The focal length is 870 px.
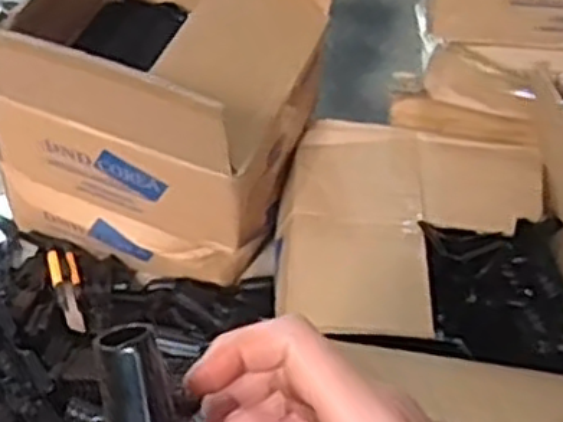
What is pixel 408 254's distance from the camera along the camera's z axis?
0.950 metres

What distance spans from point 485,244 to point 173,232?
332 mm

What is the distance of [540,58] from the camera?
0.961 metres

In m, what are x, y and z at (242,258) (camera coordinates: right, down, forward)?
(-0.050, 0.054, 1.054)

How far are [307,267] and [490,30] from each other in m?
0.314

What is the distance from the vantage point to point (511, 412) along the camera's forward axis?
750mm

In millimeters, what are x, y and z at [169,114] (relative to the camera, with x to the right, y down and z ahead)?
(-103, -88, 779)

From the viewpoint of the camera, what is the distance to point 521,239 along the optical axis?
96.0cm

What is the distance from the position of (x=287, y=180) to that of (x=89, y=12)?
323 mm

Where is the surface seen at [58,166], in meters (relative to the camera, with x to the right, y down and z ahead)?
(-0.253, -0.050, 0.959)

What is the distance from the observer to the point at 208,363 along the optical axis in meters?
0.343

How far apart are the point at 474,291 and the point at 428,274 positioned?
0.046 m

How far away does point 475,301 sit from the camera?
915mm

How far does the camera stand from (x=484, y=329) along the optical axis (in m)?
0.908

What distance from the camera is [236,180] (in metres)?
0.853

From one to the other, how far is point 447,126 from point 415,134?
1.47 inches

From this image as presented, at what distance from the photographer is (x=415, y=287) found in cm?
92.3
